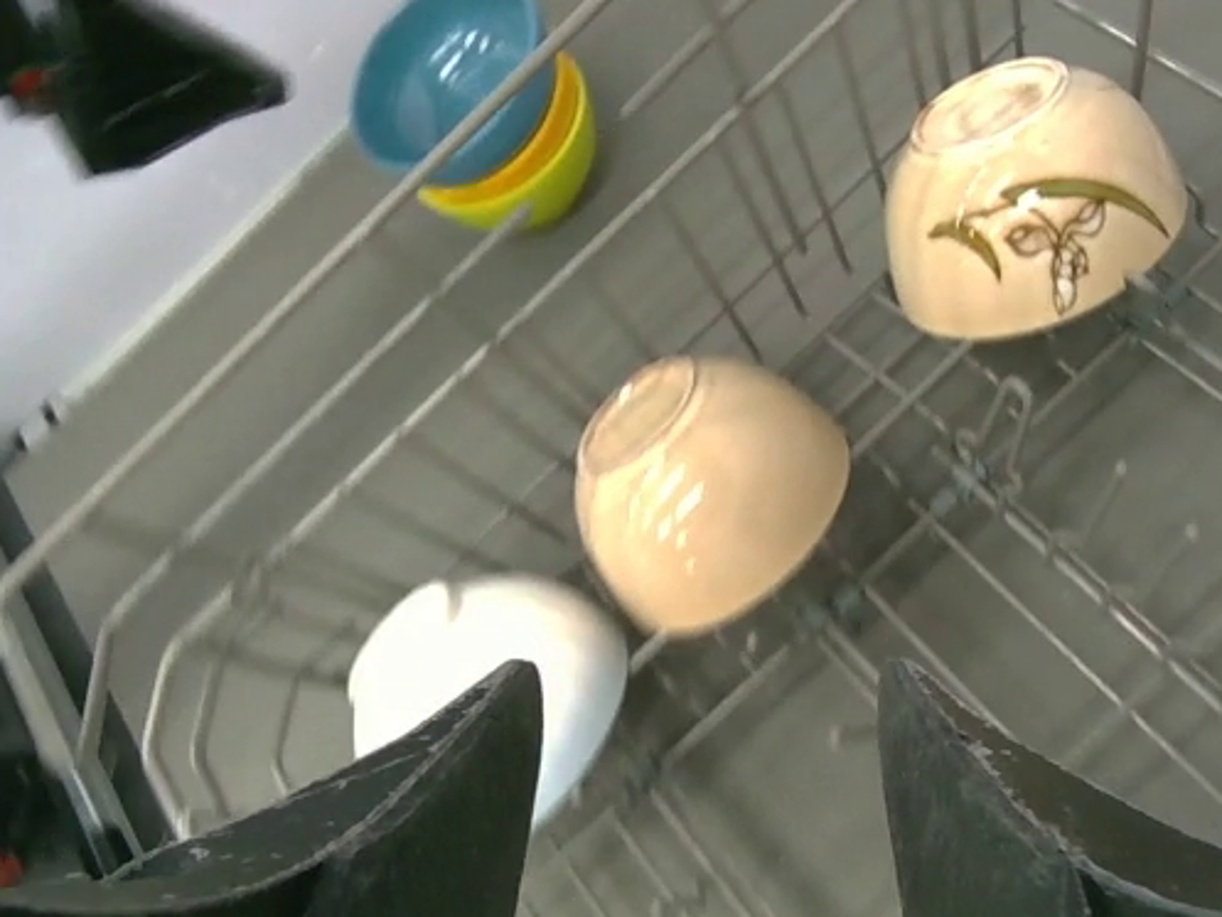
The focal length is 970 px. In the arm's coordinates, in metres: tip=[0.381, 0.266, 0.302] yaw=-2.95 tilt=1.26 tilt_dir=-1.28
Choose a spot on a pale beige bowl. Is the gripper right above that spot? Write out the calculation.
Pale beige bowl: pixel (1036, 185)
Where the gripper would land: (906, 834)
Error right in the image ≈ 0.073 m
Error up in the image ≈ 0.206 m
Image right, in the arm's axes = (cos(yaw), sin(yaw)) = (cos(-2.95), sin(-2.95)) = (-0.982, -0.190)
Image up, in the arm's axes = (-sin(yaw), cos(yaw)) = (0.190, -0.982)
Move = error right · image right + error up · image up = 0.073 · (-0.982, -0.190) + 0.206 · (0.190, -0.982) = (-0.033, -0.216) m
New position = tip + move = (0.381, 0.266) + (-0.033, -0.216) = (0.348, 0.050) m
Length of the move = √((-0.033)² + (-0.216)²) = 0.219 m
Lined up (within 0.02 m)? 0.219 ≥ 0.02, so no
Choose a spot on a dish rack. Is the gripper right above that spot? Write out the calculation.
Dish rack: pixel (1193, 532)
Where the gripper would land: (906, 834)
Error right in the image ≈ 0.128 m
Error up in the image ≈ 0.118 m
Image right, in the arm's axes = (cos(yaw), sin(yaw)) = (cos(-2.95), sin(-2.95)) = (-0.982, -0.190)
Image up, in the arm's axes = (-sin(yaw), cos(yaw)) = (0.190, -0.982)
Move = error right · image right + error up · image up = 0.128 · (-0.982, -0.190) + 0.118 · (0.190, -0.982) = (-0.103, -0.140) m
New position = tip + move = (0.381, 0.266) + (-0.103, -0.140) = (0.278, 0.126) m
Length of the move = √((-0.103)² + (-0.140)²) = 0.174 m
Lined up (within 0.02 m)? 0.174 ≥ 0.02, so no
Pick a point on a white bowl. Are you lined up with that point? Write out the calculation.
White bowl: pixel (446, 635)
Where the gripper would land: (906, 834)
Error right in the image ≈ -0.150 m
Error up in the image ≈ 0.063 m
Image right, in the arm's axes = (cos(yaw), sin(yaw)) = (cos(-2.95), sin(-2.95)) = (-0.982, -0.190)
Image up, in the arm's axes = (-sin(yaw), cos(yaw)) = (0.190, -0.982)
Move = error right · image right + error up · image up = -0.150 · (-0.982, -0.190) + 0.063 · (0.190, -0.982) = (0.159, -0.033) m
New position = tip + move = (0.381, 0.266) + (0.159, -0.033) = (0.540, 0.233) m
Length of the move = √(0.159² + (-0.033)²) = 0.162 m
Lined up (within 0.02 m)? 0.162 ≥ 0.02, so no
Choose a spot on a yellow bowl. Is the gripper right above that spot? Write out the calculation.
Yellow bowl: pixel (544, 175)
Where the gripper would land: (906, 834)
Error right in the image ≈ -0.160 m
Error up in the image ≈ 0.329 m
Image right, in the arm's axes = (cos(yaw), sin(yaw)) = (cos(-2.95), sin(-2.95)) = (-0.982, -0.190)
Image up, in the arm's axes = (-sin(yaw), cos(yaw)) = (0.190, -0.982)
Move = error right · image right + error up · image up = -0.160 · (-0.982, -0.190) + 0.329 · (0.190, -0.982) = (0.220, -0.293) m
New position = tip + move = (0.381, 0.266) + (0.220, -0.293) = (0.601, -0.027) m
Length of the move = √(0.220² + (-0.293)²) = 0.366 m
Lined up (within 0.02 m)? 0.366 ≥ 0.02, so no
